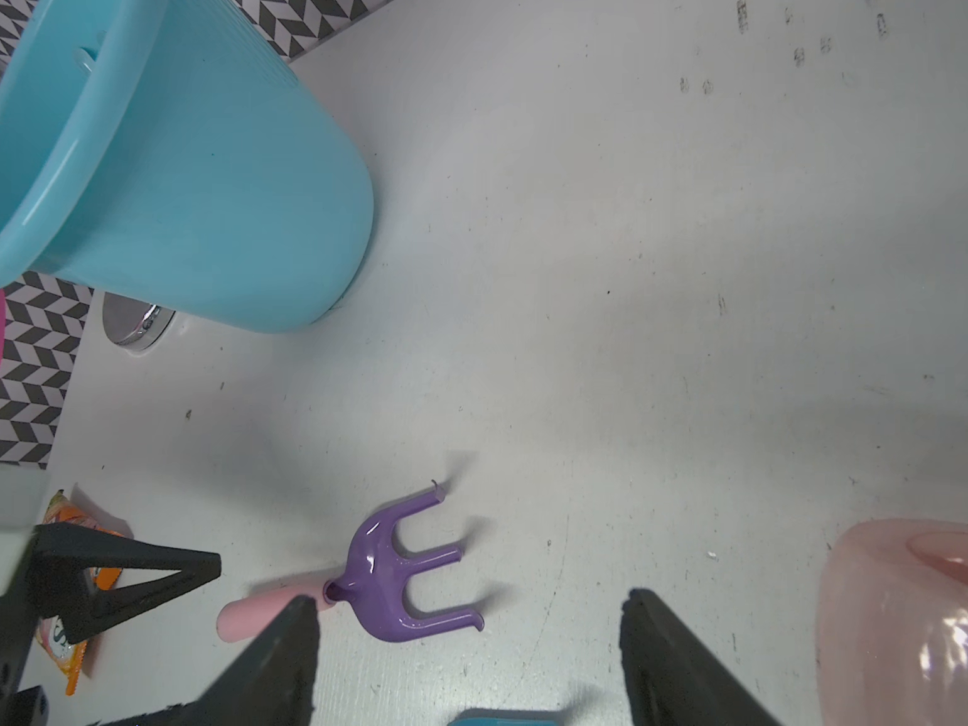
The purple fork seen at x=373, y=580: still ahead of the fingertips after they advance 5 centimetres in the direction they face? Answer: yes
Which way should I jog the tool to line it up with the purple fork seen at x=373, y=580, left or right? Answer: left
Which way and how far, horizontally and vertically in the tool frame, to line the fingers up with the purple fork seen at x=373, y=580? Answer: 4.7 centimetres to the left; 13.6 centimetres down
